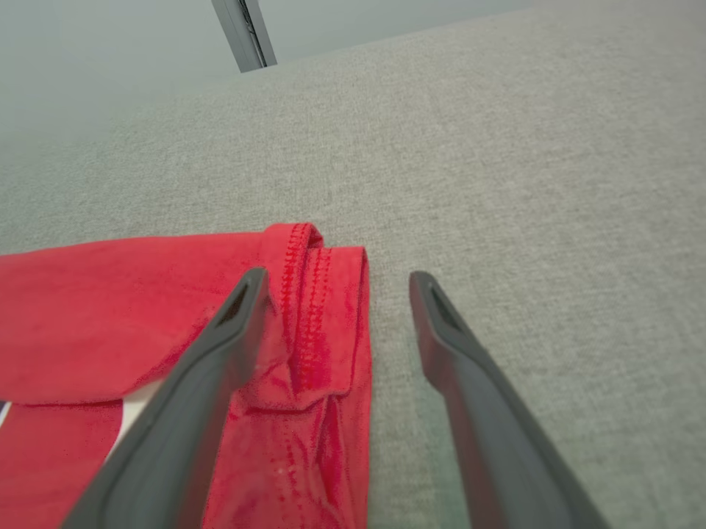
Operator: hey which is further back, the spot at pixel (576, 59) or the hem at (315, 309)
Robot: The spot at pixel (576, 59).
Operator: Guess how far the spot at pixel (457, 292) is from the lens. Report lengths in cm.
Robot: Around 13.0 cm.
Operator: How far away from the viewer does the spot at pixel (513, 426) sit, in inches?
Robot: Around 2.6 in.
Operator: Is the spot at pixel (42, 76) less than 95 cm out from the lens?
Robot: Yes.
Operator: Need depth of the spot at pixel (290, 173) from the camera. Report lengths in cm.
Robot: Around 18.6 cm.
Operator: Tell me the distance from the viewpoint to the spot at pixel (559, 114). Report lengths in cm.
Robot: Around 18.4 cm.
